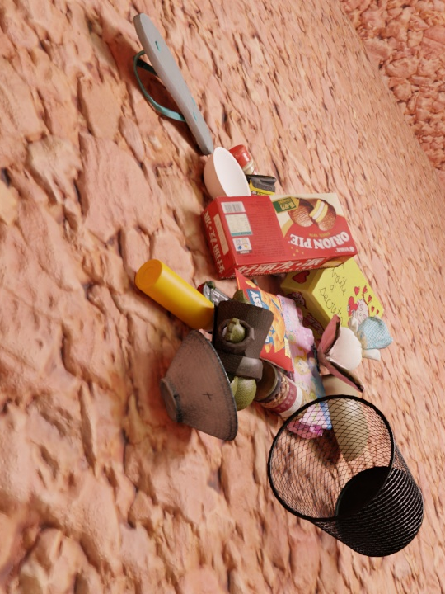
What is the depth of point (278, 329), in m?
1.10
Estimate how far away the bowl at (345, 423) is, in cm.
127.2
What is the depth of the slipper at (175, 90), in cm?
117.2
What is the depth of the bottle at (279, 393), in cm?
110.4
